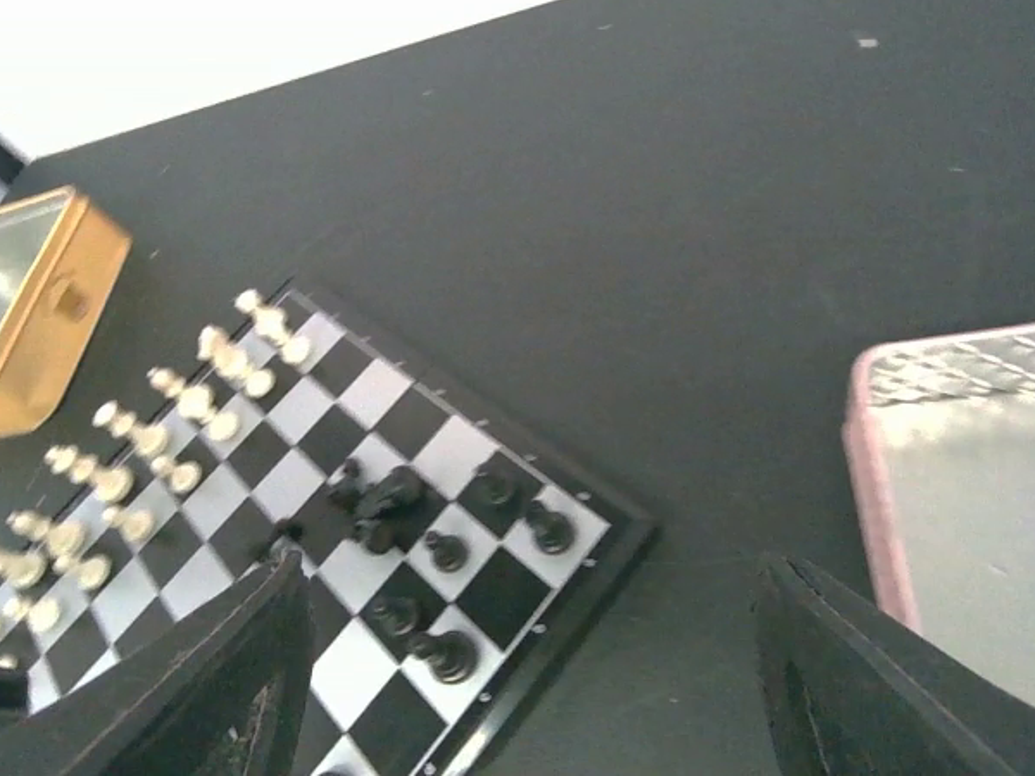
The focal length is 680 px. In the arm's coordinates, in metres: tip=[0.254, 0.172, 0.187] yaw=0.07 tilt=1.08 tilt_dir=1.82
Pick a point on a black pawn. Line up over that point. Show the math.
Black pawn: at (551, 530)
Where the gripper would land: (696, 733)
Gap right in the image ≈ -0.043 m
Gap up in the image ≈ 0.071 m
Image right, in the arm's axes = (cos(yaw), sin(yaw)) = (cos(0.07), sin(0.07)) = (0.998, 0.070)
Image up, in the arm's axes = (-sin(yaw), cos(yaw)) = (-0.070, 0.998)
Move = gap right * image right + gap up * image up = -0.043 * (0.998, 0.070) + 0.071 * (-0.070, 0.998) = (-0.048, 0.068) m
Goal = tip + move = (0.254, 0.172) + (-0.048, 0.068) = (0.206, 0.240) m
Length of the move = sqrt((-0.048)^2 + 0.068^2) = 0.083 m
Lined up already (within 0.02 m)? 0.083 >= 0.02, so no
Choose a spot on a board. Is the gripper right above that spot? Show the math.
Board: at (364, 400)
Where the gripper would land: (696, 733)
Gap right in the image ≈ -0.144 m
Gap up in the image ≈ 0.154 m
Image right, in the arm's axes = (cos(yaw), sin(yaw)) = (cos(0.07), sin(0.07)) = (0.998, 0.070)
Image up, in the arm's axes = (-sin(yaw), cos(yaw)) = (-0.070, 0.998)
Move = gap right * image right + gap up * image up = -0.144 * (0.998, 0.070) + 0.154 * (-0.070, 0.998) = (-0.154, 0.144) m
Goal = tip + move = (0.254, 0.172) + (-0.154, 0.144) = (0.100, 0.316) m
Length of the move = sqrt((-0.154)^2 + 0.144^2) = 0.211 m
Lined up (within 0.02 m)? 0.211 >= 0.02, so no
